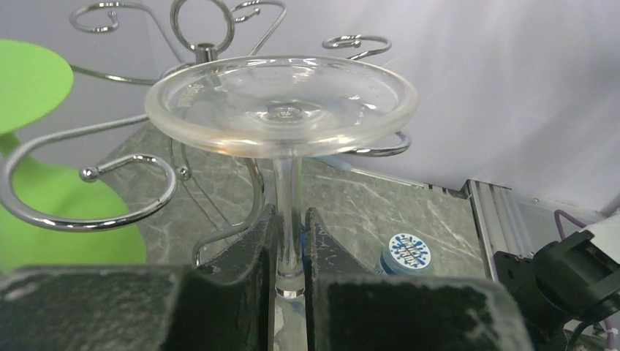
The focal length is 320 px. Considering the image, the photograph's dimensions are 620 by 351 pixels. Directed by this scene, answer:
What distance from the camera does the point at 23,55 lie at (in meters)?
0.149

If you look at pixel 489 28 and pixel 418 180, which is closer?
pixel 489 28

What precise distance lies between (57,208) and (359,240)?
0.418 m

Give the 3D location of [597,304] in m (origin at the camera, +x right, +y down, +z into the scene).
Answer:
(0.313, 0.138, 0.339)

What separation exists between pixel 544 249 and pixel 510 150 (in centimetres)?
28.6

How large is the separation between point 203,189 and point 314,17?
1.171 feet

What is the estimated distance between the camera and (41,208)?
0.170 meters

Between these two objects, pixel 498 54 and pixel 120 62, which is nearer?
pixel 498 54

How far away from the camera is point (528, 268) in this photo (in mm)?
494

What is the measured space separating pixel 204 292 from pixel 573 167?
774 millimetres

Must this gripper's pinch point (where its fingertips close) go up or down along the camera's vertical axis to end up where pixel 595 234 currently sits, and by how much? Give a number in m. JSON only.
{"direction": "down", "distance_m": 0.048}

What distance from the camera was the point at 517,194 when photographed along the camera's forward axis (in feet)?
2.168

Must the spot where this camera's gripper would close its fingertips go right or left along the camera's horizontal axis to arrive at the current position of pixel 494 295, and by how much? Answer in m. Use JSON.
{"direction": "right", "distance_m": 0.027}

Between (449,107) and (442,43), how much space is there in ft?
0.386

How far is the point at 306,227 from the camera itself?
11.7cm

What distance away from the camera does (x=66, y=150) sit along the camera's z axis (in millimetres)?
513

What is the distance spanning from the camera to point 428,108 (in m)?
0.592

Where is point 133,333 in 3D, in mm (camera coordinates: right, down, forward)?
(-17, 15, 30)

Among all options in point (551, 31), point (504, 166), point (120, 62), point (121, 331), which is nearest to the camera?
point (121, 331)

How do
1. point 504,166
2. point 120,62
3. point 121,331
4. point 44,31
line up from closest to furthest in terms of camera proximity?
point 121,331, point 44,31, point 120,62, point 504,166

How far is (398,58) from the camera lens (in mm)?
549

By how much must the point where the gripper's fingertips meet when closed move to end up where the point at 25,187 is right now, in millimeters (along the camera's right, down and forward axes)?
(-145, -12, 17)

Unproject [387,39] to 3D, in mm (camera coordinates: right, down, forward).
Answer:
(133, -234, 534)

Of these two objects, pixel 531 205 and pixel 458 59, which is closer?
pixel 458 59

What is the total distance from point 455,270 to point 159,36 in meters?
0.693

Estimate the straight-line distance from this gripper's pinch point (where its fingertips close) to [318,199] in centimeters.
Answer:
43.1

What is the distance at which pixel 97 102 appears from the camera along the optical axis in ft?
1.802
